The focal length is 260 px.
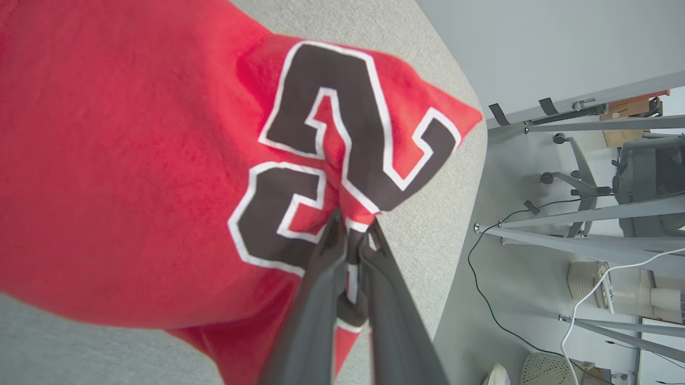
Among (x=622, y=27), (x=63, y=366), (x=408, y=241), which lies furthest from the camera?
(x=622, y=27)

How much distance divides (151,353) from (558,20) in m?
0.597

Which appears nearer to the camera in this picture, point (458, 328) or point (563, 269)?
point (458, 328)

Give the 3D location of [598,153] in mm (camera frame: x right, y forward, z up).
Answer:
(2118, 2077, 308)

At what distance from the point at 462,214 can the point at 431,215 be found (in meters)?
0.069

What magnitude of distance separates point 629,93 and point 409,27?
42.1 centimetres

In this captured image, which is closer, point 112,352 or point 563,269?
point 112,352

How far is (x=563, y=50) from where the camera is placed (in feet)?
1.306

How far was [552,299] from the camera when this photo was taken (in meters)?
1.485

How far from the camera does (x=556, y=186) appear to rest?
1.673 metres

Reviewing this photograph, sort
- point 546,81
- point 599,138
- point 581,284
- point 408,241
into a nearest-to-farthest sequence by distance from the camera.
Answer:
point 408,241
point 546,81
point 581,284
point 599,138

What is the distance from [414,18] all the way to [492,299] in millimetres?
1167

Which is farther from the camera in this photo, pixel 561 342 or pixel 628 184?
pixel 561 342

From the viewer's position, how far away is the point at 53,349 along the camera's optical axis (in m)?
0.125

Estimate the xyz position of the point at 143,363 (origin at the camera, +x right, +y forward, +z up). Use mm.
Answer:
(-115, 148, -101)

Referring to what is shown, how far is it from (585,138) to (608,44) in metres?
2.100

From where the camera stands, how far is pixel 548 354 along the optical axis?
3.920ft

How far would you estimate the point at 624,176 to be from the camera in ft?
3.994

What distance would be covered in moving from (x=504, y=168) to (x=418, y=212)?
4.081 feet

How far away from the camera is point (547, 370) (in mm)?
1125

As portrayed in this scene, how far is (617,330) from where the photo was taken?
140.8 cm

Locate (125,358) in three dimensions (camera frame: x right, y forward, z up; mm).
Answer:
(-122, 143, -95)

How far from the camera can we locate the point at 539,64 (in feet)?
1.423
